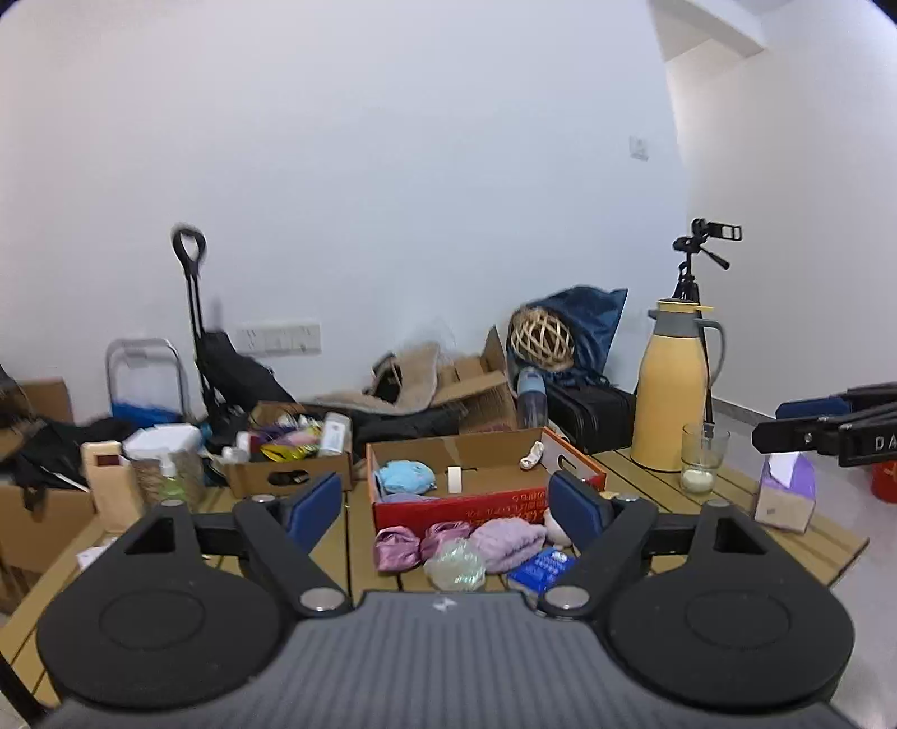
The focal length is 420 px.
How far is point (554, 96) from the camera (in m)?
1.23
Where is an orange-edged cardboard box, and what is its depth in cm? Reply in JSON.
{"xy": [518, 494], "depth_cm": 54.0}
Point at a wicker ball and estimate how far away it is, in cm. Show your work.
Pixel: (540, 337)
Endpoints: (511, 339), (572, 339)
Size in pixels = 572 - 511 = 61 px
Real size ≈ 18.6 cm
Depth = focal length * real size / size in pixels = 420 * 18.6 / 61 = 128.1 cm
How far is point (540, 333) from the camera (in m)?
1.21
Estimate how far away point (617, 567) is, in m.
0.07
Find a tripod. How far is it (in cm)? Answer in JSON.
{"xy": [689, 244], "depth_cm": 111.9}
